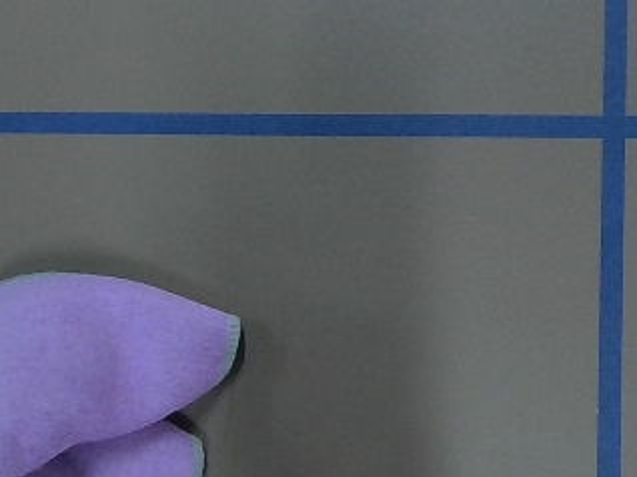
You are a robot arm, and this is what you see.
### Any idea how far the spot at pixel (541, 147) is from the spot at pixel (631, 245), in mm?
~59mm.

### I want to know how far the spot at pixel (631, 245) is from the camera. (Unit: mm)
~397mm.

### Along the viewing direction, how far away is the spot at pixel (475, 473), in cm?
~40.8cm.

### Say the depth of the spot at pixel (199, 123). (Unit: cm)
~43.7cm.

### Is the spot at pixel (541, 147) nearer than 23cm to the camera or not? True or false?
False.

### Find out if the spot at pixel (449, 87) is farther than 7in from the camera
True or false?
True.

